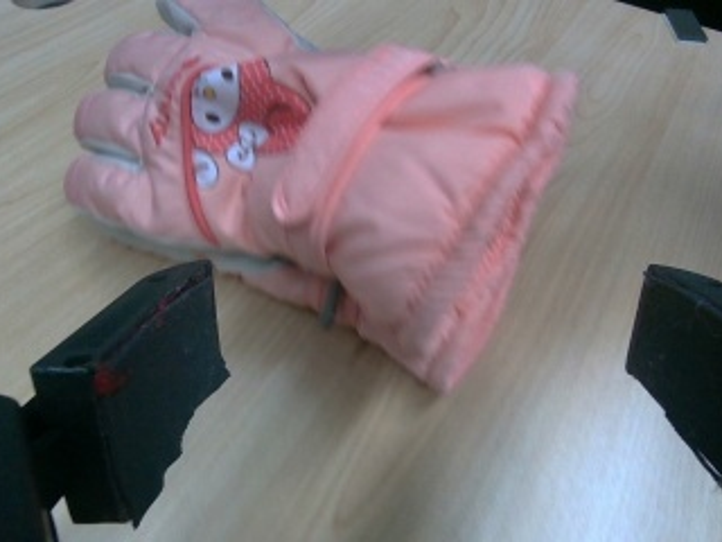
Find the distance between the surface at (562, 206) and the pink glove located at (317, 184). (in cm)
About 15.7 cm.
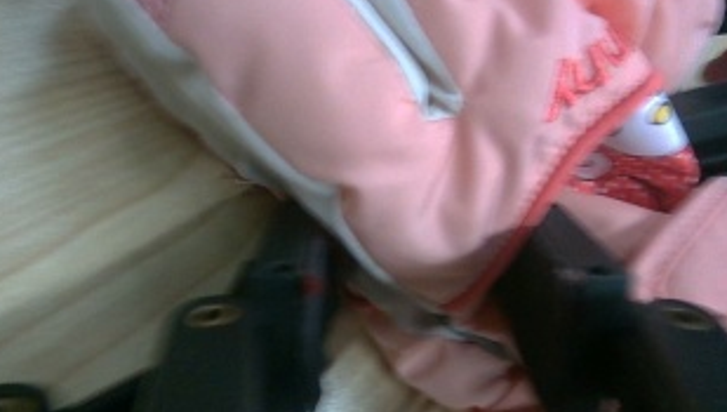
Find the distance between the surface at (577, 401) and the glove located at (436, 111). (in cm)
About 5.1 cm.
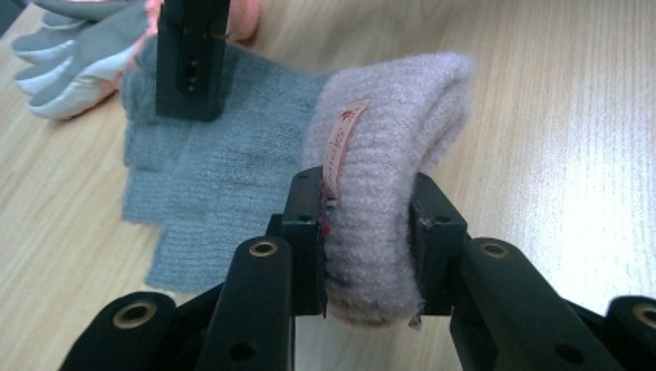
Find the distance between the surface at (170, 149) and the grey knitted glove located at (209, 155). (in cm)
About 2.1 cm.
